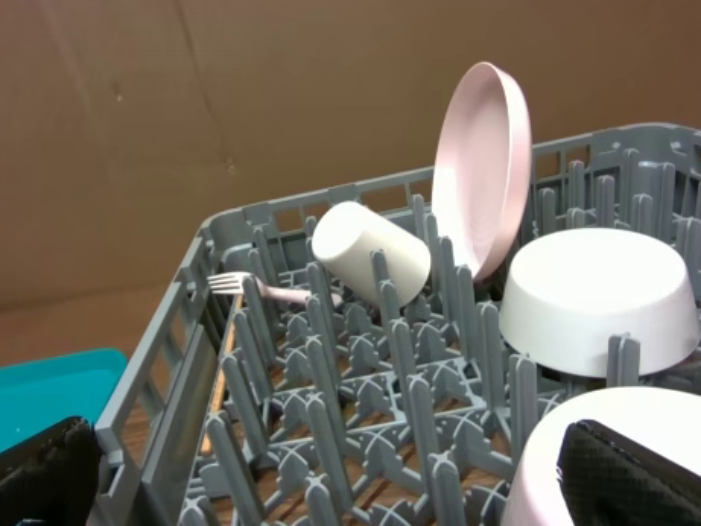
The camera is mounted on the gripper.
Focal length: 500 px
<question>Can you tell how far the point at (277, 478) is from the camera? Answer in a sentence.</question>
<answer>In this image, the depth of the point at (277, 478) is roughly 12.6 inches.</answer>
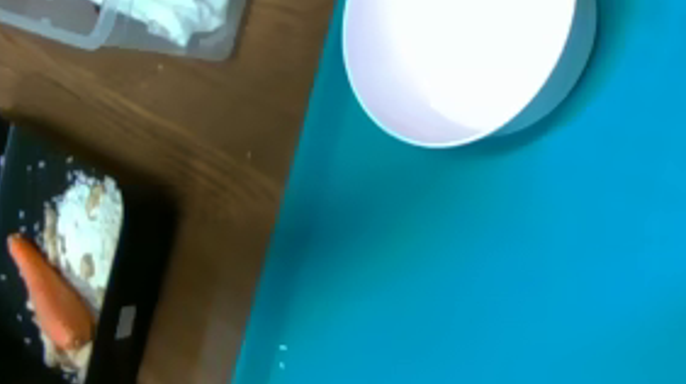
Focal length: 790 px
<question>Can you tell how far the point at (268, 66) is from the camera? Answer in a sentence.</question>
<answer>In this image, the depth of the point at (268, 66) is roughly 19.0 inches.</answer>
